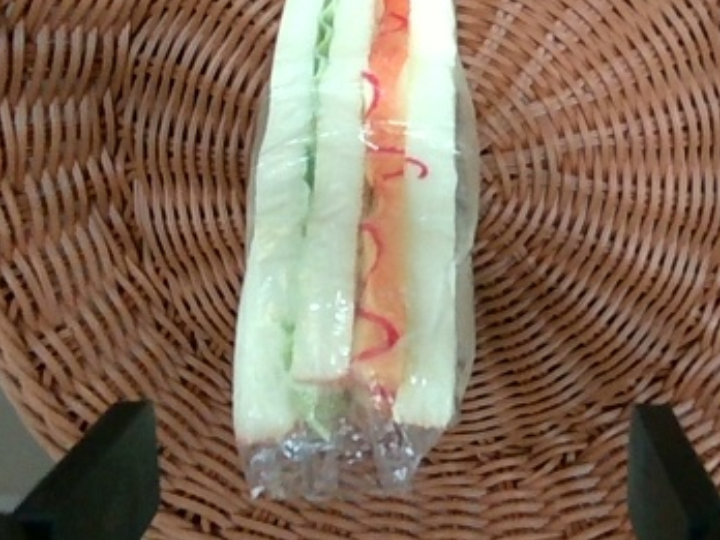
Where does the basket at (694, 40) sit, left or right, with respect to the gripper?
right
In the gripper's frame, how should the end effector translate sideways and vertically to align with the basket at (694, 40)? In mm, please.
right 90 mm / up 74 mm
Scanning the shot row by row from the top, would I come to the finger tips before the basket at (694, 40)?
no
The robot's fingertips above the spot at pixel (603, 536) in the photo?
yes
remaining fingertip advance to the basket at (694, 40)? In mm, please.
113 mm
